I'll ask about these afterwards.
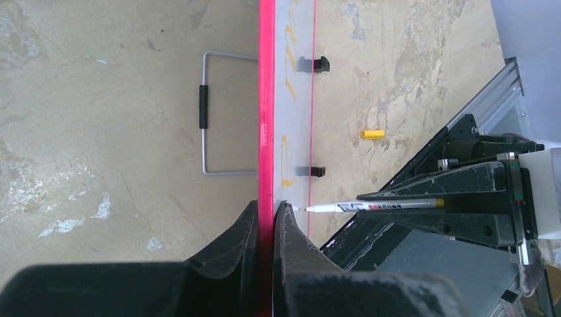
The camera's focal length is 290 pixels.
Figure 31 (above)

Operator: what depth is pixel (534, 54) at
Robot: roughly 610 mm
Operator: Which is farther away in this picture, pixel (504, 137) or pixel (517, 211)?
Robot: pixel (504, 137)
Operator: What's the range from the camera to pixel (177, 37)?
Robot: roughly 327 mm
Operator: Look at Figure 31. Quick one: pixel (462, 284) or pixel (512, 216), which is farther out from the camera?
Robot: pixel (462, 284)
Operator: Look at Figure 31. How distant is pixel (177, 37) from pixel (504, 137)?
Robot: roughly 497 mm
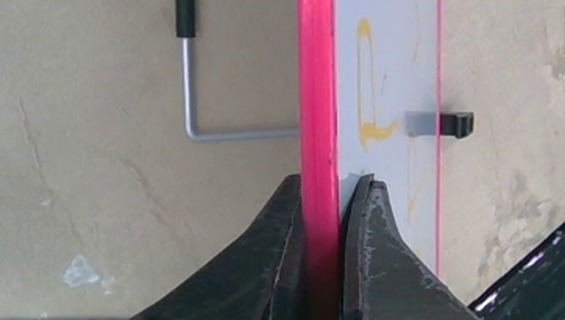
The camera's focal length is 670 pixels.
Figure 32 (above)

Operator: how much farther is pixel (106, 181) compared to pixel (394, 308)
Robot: roughly 286 mm
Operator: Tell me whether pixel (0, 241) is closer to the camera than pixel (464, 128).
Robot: yes
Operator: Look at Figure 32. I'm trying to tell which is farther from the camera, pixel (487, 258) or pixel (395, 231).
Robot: pixel (487, 258)
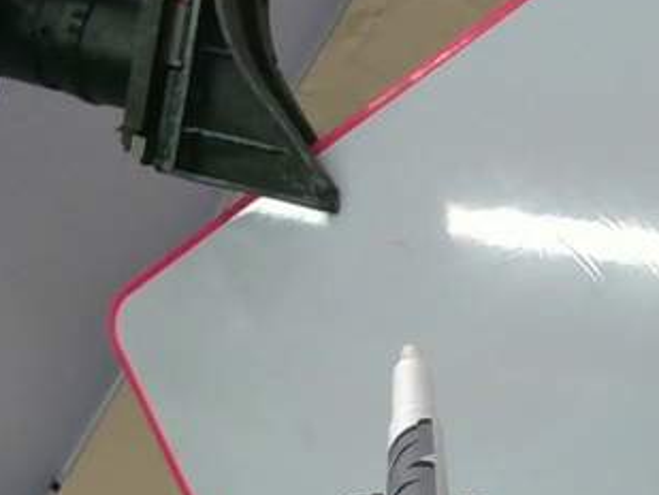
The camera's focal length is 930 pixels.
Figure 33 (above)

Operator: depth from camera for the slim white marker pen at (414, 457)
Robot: roughly 143 mm
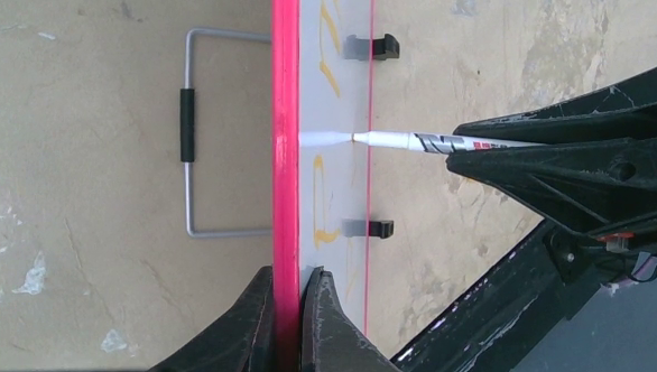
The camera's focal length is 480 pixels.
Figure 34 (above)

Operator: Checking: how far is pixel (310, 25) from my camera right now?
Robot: roughly 124 mm
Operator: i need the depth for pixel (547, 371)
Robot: roughly 554 mm
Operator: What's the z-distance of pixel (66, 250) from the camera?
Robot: roughly 321 mm
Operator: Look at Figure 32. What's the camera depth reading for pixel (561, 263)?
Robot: roughly 478 mm
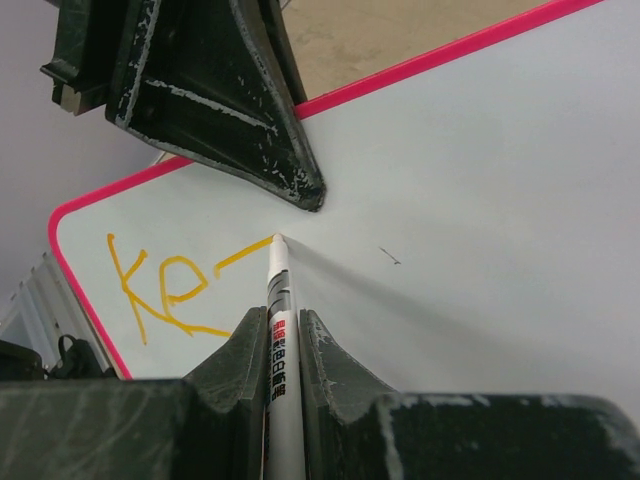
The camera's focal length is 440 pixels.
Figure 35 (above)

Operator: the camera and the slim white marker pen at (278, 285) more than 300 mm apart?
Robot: no
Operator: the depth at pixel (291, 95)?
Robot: roughly 169 mm
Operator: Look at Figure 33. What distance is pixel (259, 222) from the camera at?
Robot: roughly 488 mm
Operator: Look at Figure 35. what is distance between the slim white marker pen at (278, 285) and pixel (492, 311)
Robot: roughly 89 mm
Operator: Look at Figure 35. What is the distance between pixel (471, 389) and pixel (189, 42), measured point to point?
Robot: roughly 179 mm
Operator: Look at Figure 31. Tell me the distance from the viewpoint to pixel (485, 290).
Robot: roughly 699 mm
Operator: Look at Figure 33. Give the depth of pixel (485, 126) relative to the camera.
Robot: roughly 427 mm
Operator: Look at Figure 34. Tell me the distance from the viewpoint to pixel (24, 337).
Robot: roughly 313 mm
